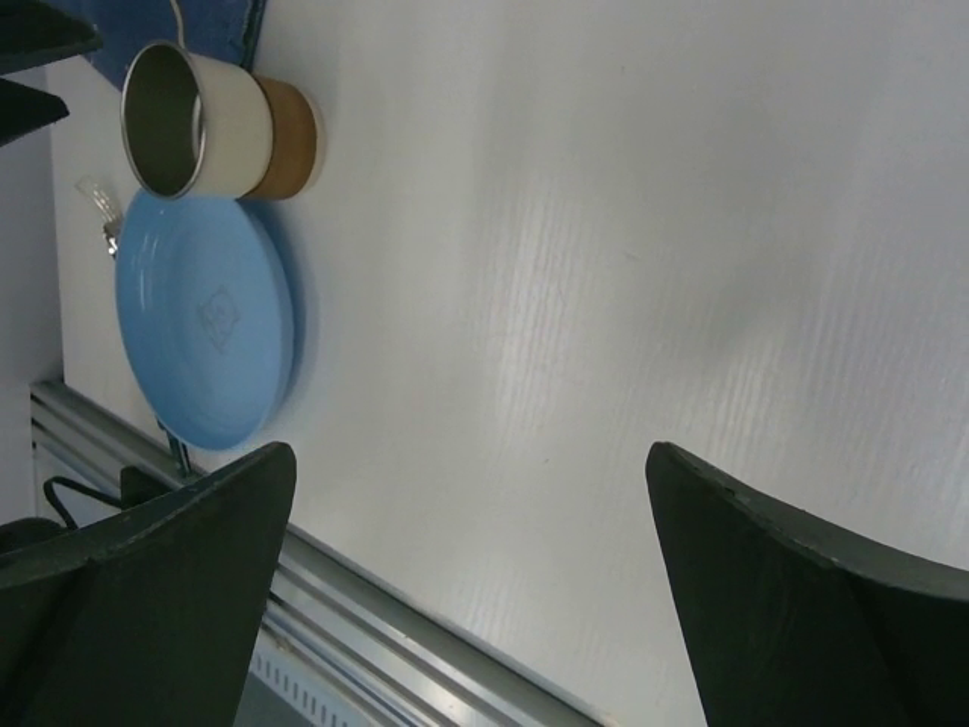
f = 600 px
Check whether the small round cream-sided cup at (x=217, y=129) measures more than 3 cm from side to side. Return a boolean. True
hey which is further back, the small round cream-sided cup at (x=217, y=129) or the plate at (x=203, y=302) The plate.
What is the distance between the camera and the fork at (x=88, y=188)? Approx. 51 cm.
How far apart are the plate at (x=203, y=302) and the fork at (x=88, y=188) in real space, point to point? Approx. 19 cm.
